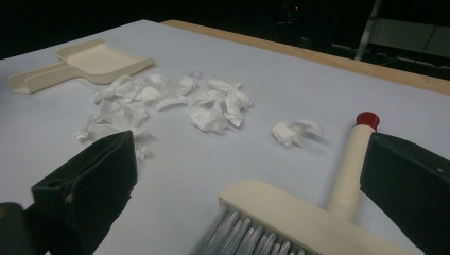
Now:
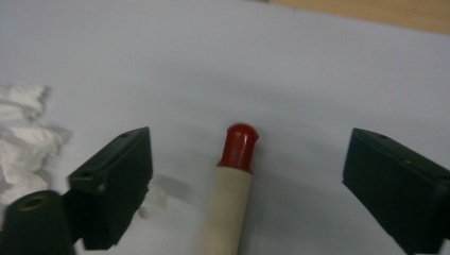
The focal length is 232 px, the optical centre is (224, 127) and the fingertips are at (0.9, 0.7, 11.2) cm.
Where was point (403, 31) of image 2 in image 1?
out of view
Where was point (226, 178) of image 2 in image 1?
[365, 128]
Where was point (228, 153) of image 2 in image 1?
[365, 120]
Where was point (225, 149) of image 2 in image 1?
[362, 118]
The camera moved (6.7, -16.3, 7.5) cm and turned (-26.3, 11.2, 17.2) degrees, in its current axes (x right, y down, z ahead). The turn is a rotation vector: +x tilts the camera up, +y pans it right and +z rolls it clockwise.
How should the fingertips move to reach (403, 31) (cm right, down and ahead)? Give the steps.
Same point in image 1: out of view, so can't triangulate
Depth by eye ~ 19.8 cm
Right of the camera ~ 15.5 cm
Down from the camera ~ -8.3 cm
From the fingertips = (right, down, depth) - fingertips = (15.5, -8.3, 19.8) - (0.9, 0.7, 11.2) = (14.6, -9.0, 8.6) cm
Between the fingers? no
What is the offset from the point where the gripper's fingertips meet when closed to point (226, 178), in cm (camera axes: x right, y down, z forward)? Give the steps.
Same point in image 1: (365, 128)
Lens distortion: small
Corrected for the turn = (365, 128) rotated by (26.3, -11.2, -17.2) degrees = (302, -19)
Shift in y = -19 - 178 = -197 px
Pixels from centre = -19 - 127 = -146 px
Depth = (focal length * move down - pixels from centre * move ahead) / shift = (232 * (-16.3) - (-146) * 7.5) / (-197) = (-3781.6 - (-1095)) / (-197) = -2686.6 / (-197) = 13.6 cm
Right of the camera = (x - centre x) * depth / focal length = (226 - 224) * 13.6 / 232 = 0.1 cm
Down from the camera = (y - centre y) * depth / focal length = (178 - 127) * 13.6 / 232 = 3.0 cm
From the fingertips = (right, down, depth) - fingertips = (0.1, 3.0, 13.6) - (0.9, 0.7, 11.2) = (-0.8, 2.3, 2.4) cm
Between the fingers? no
